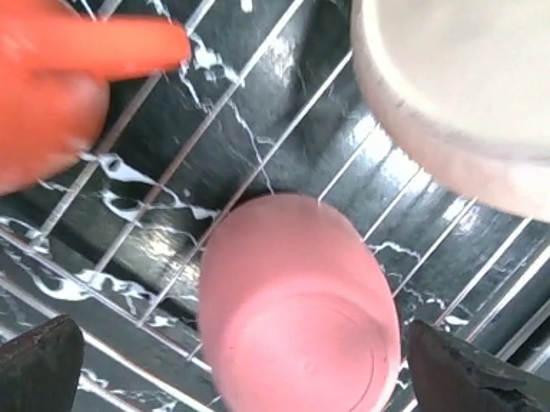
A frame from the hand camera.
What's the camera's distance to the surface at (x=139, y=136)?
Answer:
0.269 meters.
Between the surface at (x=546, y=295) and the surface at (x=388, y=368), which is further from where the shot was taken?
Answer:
The surface at (x=546, y=295).
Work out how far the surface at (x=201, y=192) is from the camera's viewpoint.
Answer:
0.277 meters.
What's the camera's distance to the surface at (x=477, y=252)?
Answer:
0.301 meters.
